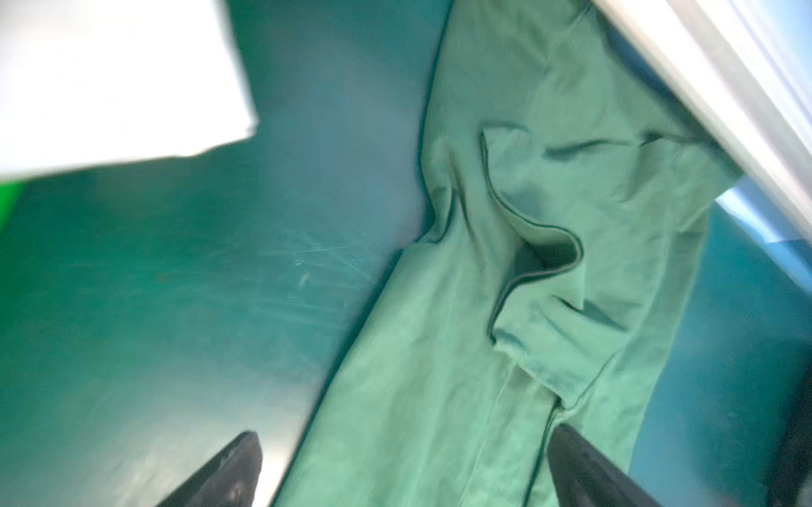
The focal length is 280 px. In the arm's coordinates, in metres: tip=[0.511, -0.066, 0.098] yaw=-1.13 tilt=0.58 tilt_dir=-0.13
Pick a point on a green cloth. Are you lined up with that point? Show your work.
Green cloth: pixel (517, 335)
Going straight down, the gripper lands at: (352, 357)
Error right in the picture ~ 0.122 m
Error up in the picture ~ 0.002 m
Picture right, in the arm's axes = (cos(yaw), sin(yaw)) = (cos(-1.13), sin(-1.13)) = (0.427, -0.904)
Picture up, in the arm's axes = (-sin(yaw), cos(yaw)) = (0.904, 0.427)
Move = error right * picture right + error up * picture up = 0.122 * (0.427, -0.904) + 0.002 * (0.904, 0.427) = (0.054, -0.109) m
Target = tip + move = (0.511, -0.066) + (0.054, -0.109) = (0.565, -0.175) m
Length of the move = sqrt(0.054**2 + (-0.109)**2) = 0.122 m
Lined up (within 0.02 m)? 0.122 >= 0.02, so no
